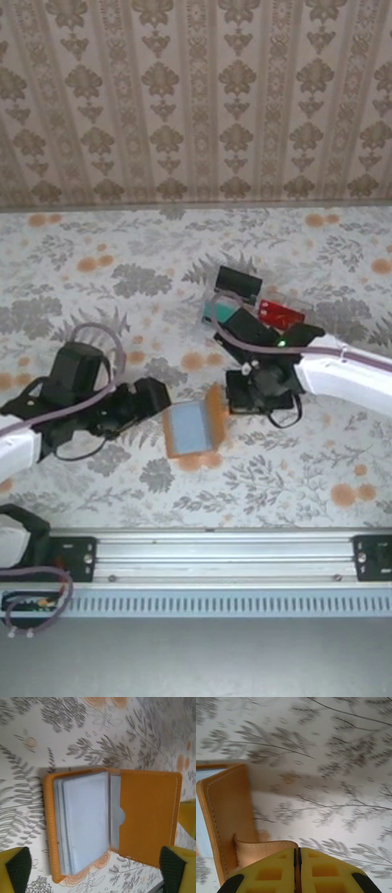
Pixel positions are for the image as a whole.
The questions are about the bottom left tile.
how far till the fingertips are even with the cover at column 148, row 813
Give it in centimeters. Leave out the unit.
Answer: 7.5
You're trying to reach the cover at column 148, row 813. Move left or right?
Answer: right
